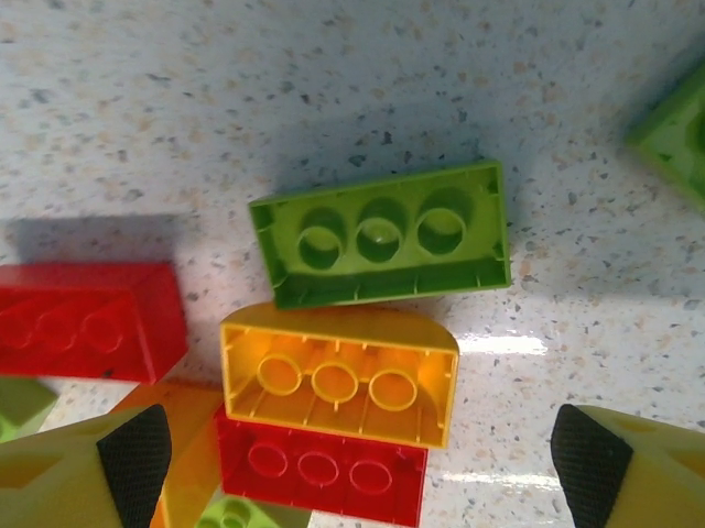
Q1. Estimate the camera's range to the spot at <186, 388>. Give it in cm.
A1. 14.9cm

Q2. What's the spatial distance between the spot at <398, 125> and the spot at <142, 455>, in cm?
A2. 9.5cm

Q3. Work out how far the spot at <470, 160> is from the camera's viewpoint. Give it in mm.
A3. 112mm

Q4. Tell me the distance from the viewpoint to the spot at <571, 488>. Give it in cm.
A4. 8.7cm

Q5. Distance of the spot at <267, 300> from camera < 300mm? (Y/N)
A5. Y

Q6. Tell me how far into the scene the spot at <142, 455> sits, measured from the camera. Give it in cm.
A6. 8.2cm

